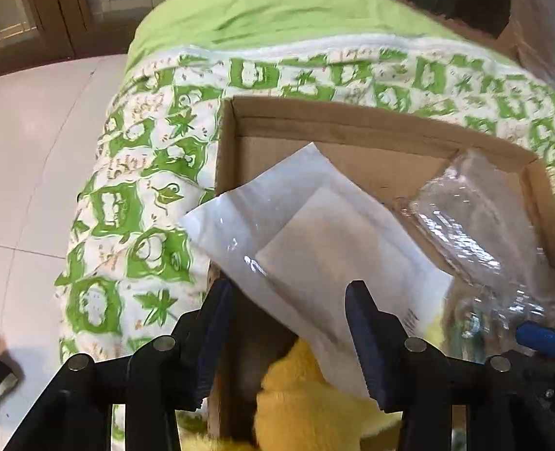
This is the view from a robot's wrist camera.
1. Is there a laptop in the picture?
No, there is no laptop in the picture.
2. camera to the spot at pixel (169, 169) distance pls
It's about 18.8 centimeters away.
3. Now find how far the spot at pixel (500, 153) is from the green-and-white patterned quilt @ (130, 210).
roughly 30.7 centimeters
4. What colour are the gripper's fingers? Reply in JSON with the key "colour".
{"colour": "black"}
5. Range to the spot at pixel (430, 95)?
Approximately 26.1 centimeters.
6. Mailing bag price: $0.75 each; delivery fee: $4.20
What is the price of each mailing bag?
Each mailing bag costs $0.75.
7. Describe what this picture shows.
Black gripper fingers reach over an open cardboard box holding a white packet, clear plastic packaging and a yellow object, with the box resting on green-and-white patterned fabric.
